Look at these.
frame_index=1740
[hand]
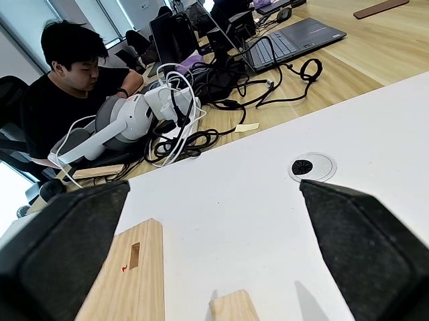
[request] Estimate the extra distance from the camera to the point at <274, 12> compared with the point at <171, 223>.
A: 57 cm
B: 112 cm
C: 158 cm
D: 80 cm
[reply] D
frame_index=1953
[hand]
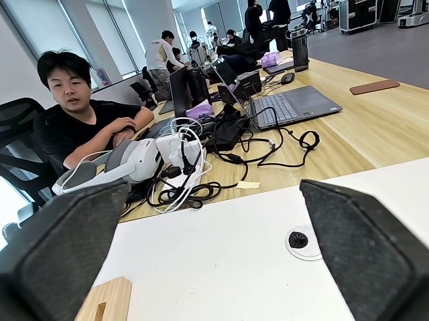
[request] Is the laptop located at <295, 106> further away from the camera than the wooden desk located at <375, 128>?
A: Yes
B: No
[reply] A
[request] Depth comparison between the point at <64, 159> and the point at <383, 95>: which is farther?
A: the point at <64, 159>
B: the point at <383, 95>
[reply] A
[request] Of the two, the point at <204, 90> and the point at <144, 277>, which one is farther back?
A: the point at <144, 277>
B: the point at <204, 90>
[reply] B
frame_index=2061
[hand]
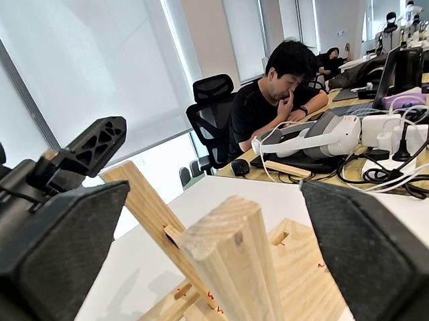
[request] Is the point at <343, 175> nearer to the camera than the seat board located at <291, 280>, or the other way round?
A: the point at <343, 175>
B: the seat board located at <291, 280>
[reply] B
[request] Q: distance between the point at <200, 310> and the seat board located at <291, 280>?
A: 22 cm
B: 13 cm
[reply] B
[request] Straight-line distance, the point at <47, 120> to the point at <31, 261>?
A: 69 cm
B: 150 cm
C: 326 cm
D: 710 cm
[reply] B
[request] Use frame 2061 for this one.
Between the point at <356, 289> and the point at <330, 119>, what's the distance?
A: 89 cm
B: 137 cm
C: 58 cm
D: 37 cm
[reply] C
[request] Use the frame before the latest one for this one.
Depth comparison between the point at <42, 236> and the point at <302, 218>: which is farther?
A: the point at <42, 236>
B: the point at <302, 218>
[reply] B
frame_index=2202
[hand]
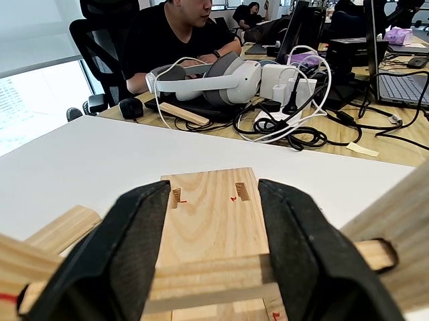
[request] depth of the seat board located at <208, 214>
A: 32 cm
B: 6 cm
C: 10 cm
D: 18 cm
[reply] D
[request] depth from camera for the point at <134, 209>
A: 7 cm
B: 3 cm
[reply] A
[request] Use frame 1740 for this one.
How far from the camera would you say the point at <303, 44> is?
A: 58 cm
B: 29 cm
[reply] A
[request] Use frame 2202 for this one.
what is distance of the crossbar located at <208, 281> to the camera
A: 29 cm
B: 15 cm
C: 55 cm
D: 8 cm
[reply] D
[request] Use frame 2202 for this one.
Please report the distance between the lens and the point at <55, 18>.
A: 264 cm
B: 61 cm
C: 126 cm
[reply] C
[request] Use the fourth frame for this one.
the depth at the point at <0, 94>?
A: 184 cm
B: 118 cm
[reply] B
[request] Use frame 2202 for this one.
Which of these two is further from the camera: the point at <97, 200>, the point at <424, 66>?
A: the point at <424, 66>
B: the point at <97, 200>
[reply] A
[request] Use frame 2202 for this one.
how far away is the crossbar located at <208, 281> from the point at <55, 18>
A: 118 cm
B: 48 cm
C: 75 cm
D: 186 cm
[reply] D
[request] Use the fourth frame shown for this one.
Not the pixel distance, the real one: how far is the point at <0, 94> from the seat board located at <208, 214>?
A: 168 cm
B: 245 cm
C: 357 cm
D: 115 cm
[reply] A
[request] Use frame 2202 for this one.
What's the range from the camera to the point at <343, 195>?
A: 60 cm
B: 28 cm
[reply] B
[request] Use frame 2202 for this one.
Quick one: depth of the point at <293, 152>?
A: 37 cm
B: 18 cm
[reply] A
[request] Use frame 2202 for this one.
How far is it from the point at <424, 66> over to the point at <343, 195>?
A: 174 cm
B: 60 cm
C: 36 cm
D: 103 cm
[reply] D
